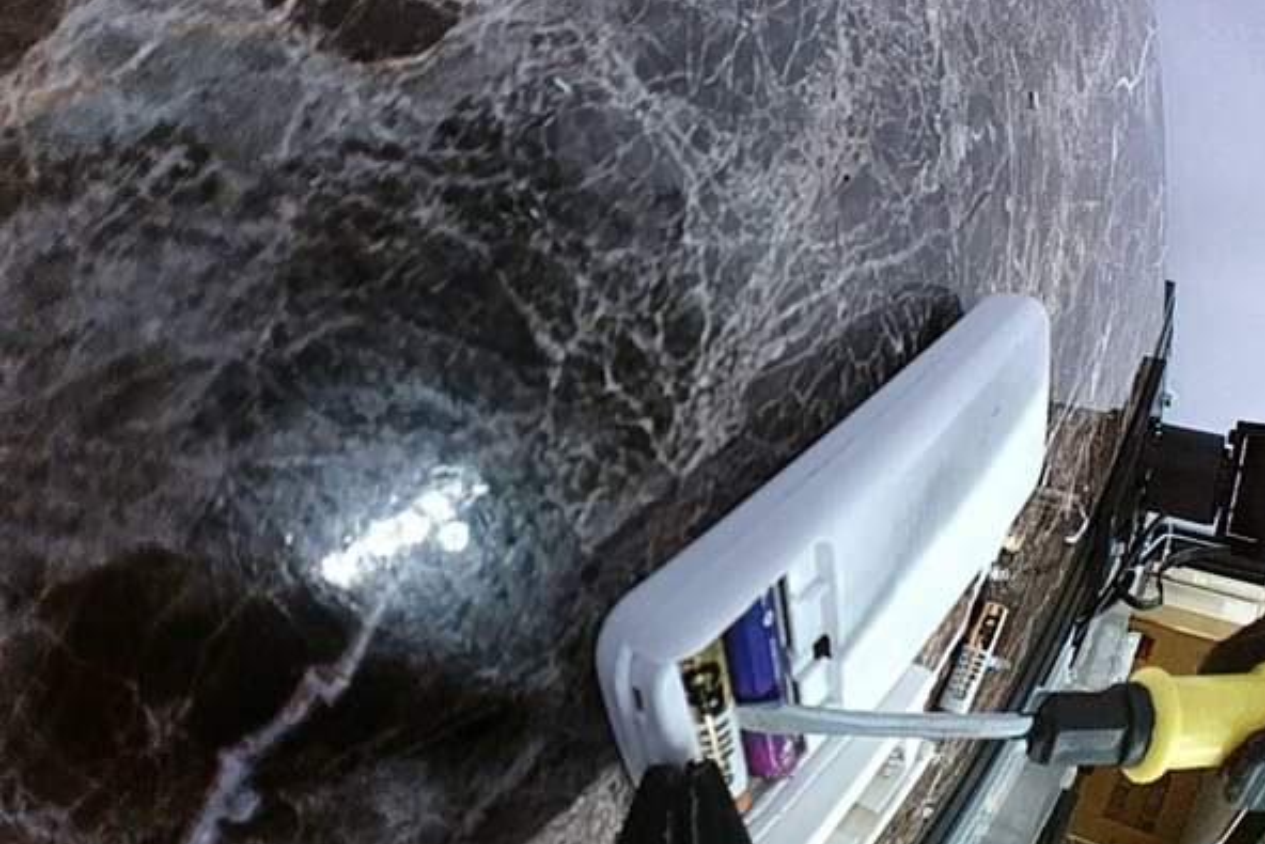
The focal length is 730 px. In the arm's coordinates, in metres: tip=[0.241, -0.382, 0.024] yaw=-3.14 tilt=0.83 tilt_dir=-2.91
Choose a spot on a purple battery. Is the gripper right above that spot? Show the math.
Purple battery: at (753, 644)
Where the gripper would land: (619, 750)
Gap right in the picture ≈ 0.011 m
Gap up in the picture ≈ 0.020 m
Picture right, in the arm's axes = (cos(yaw), sin(yaw)) = (cos(-3.14), sin(-3.14)) = (-1.000, -0.002)
Picture up, in the arm's axes = (-sin(yaw), cos(yaw)) = (0.002, -1.000)
Move = gap right × picture right + gap up × picture up = 0.011 × (-1.000, -0.002) + 0.020 × (0.002, -1.000) = (-0.011, -0.020) m
New position = tip + move = (0.241, -0.382) + (-0.011, -0.020) = (0.230, -0.402) m
Length of the move = √((-0.011)² + (-0.020)²) = 0.023 m
Lined up (within 0.02 m)? 0.023 ≥ 0.02, so no
